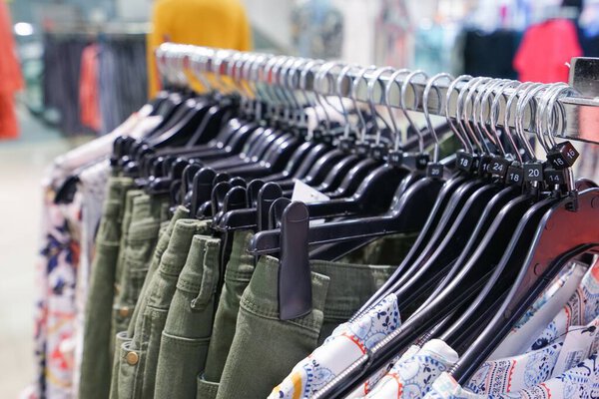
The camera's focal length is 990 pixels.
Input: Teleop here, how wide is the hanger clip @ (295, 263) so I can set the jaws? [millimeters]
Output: 19 mm
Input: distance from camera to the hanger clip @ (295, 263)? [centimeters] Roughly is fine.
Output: 62 cm
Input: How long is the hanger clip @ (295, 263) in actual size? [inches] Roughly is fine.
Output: 3 in
